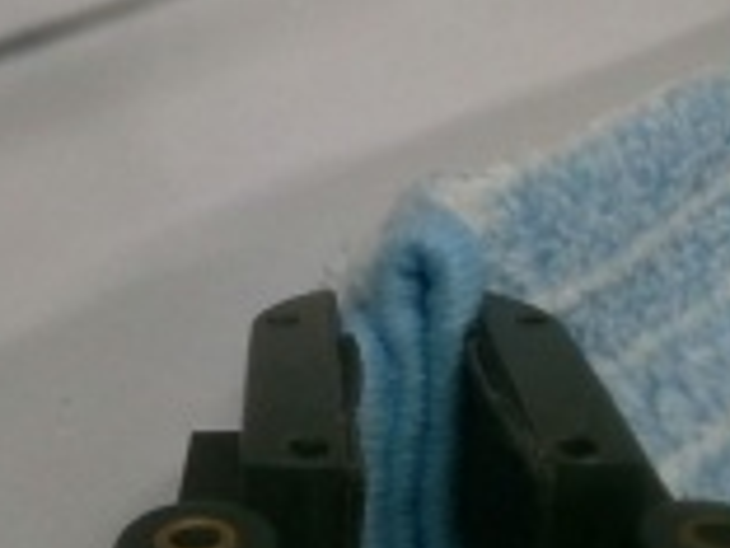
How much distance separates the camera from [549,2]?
173mm

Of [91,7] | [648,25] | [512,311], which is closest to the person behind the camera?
[512,311]

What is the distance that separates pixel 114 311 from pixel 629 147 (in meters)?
0.07

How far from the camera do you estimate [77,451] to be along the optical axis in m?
0.11

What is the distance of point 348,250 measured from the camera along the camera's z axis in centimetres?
13.7

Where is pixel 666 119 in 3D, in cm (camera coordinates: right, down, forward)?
(3.9, -2.0, 13.6)

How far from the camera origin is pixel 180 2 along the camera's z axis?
0.15 meters

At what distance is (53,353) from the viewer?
0.386 feet

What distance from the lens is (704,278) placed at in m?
0.12

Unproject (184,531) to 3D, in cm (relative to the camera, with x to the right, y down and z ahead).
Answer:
(-1.2, 1.8, 6.8)

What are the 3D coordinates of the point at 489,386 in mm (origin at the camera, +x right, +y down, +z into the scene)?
(10, 10, 88)

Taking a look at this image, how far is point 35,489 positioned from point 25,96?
54 mm

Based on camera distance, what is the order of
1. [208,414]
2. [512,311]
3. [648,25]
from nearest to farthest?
[512,311] → [208,414] → [648,25]

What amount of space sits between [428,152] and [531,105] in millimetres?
21

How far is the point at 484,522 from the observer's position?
85mm

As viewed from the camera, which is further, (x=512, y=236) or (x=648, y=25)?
(x=648, y=25)

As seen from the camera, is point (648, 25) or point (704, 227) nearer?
point (704, 227)

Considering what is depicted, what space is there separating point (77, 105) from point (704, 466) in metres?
0.09

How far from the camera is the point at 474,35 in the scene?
164mm

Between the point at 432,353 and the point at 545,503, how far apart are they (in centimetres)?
2.6

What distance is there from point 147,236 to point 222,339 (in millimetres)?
17

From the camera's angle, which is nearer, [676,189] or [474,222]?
[474,222]

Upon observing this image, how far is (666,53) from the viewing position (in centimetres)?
17.6
